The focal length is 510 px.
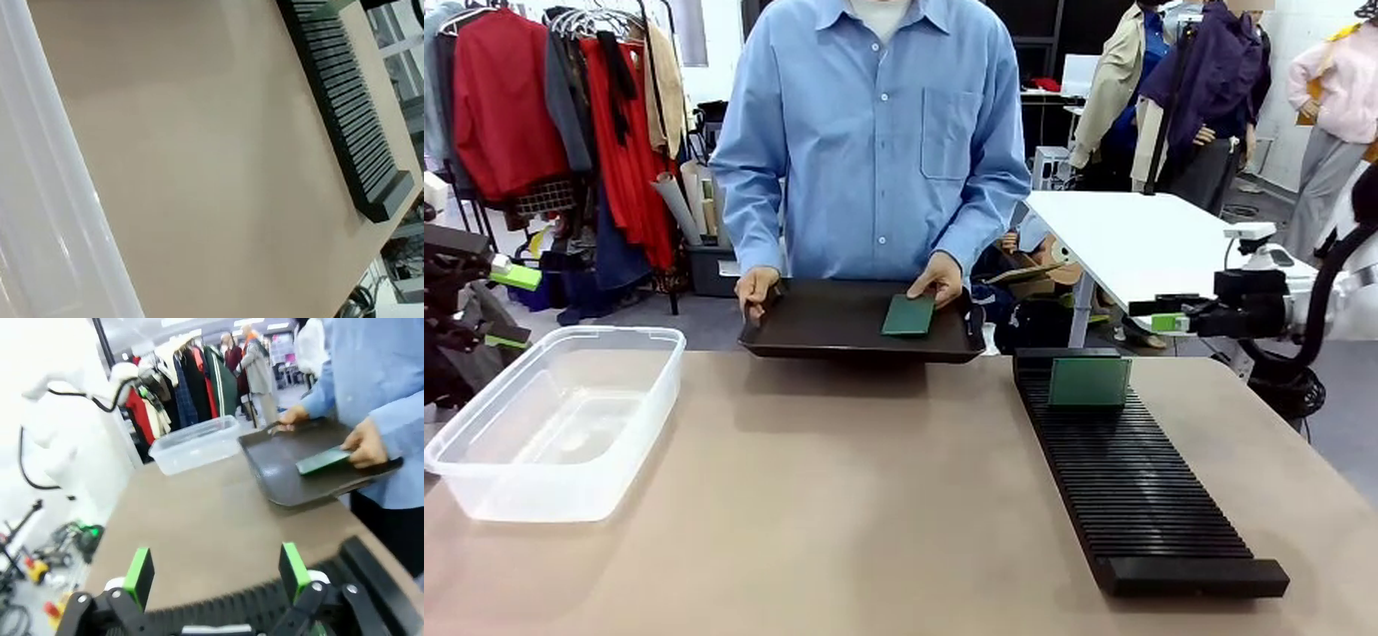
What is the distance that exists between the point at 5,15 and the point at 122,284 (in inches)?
6.95

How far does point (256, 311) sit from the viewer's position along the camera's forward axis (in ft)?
1.766

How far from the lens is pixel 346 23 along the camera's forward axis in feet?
3.095

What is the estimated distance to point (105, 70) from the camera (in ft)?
1.532

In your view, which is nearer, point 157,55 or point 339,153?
point 157,55

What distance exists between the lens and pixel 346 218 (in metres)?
0.756

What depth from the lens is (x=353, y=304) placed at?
93.0cm

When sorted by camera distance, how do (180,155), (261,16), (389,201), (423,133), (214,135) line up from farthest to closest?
(423,133)
(389,201)
(261,16)
(214,135)
(180,155)

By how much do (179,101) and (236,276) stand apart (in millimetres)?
192

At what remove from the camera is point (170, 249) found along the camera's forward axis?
1.540 feet

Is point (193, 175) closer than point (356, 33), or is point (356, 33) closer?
point (193, 175)

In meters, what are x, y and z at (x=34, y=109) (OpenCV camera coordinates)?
(-0.105, -0.029, 0.292)

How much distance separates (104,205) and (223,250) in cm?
15.4

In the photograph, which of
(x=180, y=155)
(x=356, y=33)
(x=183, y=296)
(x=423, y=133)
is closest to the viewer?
(x=183, y=296)

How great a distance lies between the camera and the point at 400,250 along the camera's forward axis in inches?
111.07

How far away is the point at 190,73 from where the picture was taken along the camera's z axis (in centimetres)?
56.2

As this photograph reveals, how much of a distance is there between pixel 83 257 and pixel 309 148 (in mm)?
479

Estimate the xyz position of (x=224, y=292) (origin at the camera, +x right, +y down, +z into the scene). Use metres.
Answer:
(0.012, 0.135, 0.508)

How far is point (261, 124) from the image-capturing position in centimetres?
64.4

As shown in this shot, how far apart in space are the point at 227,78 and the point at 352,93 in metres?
0.319

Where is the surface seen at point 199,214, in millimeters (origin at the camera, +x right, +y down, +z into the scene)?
(-13, 56, 513)

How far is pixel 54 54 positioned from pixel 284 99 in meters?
0.366

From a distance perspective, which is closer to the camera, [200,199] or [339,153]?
[200,199]
